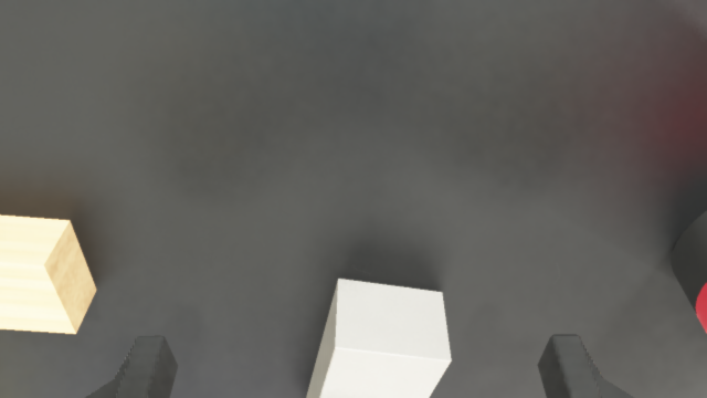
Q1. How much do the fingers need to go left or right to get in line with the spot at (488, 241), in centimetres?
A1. right: 3.6 cm

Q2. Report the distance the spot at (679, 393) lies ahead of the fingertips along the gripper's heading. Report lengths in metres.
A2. roughly 0.030 m

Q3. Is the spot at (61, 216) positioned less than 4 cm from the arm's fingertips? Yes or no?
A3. no

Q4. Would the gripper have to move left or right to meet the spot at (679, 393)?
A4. right

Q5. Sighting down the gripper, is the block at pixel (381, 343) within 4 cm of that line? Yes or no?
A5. yes

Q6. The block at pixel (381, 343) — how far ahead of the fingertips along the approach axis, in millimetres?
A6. roughly 12 mm

